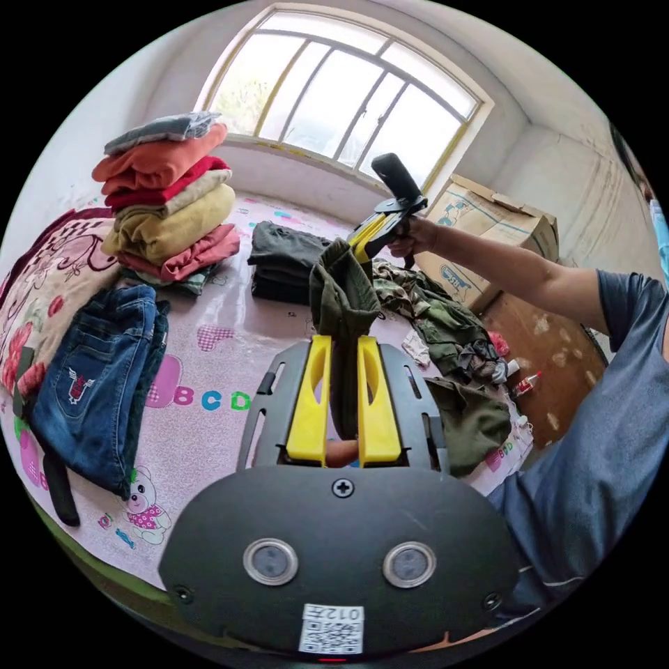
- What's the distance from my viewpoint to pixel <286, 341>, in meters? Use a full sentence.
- From the viewpoint of this photo, pixel <286, 341> is 0.565 meters away.
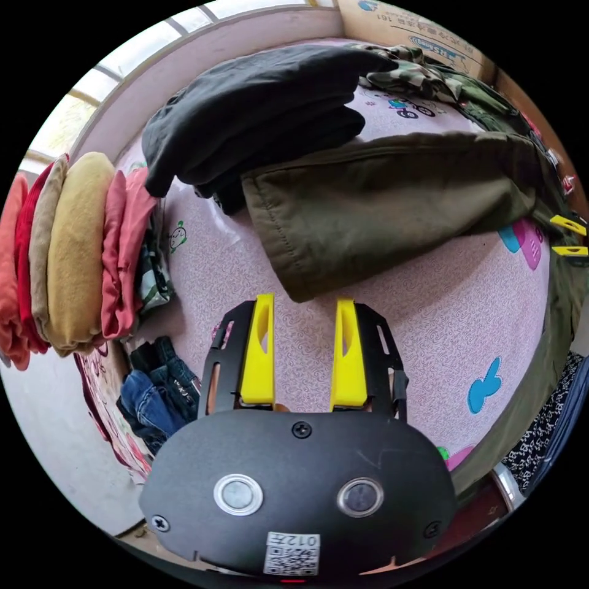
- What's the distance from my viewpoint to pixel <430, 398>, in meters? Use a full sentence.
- From the viewpoint of this photo, pixel <430, 398> is 0.189 meters away.
